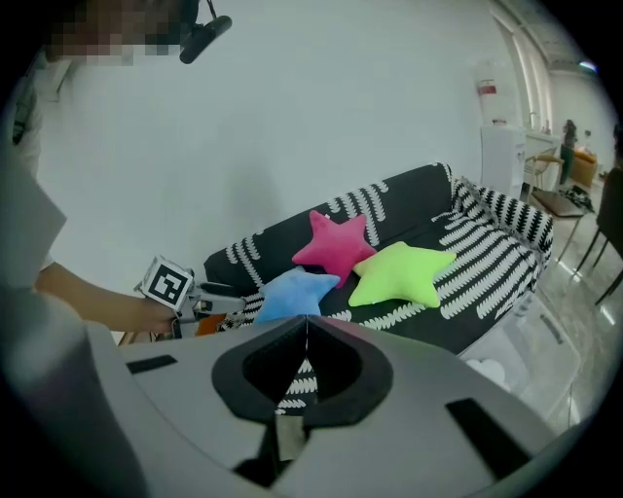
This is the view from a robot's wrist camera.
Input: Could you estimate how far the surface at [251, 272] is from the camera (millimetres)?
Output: 785 millimetres.
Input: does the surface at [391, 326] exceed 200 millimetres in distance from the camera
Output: Yes.
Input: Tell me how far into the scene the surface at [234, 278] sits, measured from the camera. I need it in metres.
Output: 0.798 metres.
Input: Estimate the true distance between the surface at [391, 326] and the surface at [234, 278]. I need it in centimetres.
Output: 79.6 centimetres.
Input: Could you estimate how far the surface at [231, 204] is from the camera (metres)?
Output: 0.685 metres.
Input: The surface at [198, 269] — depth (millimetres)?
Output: 851 millimetres.
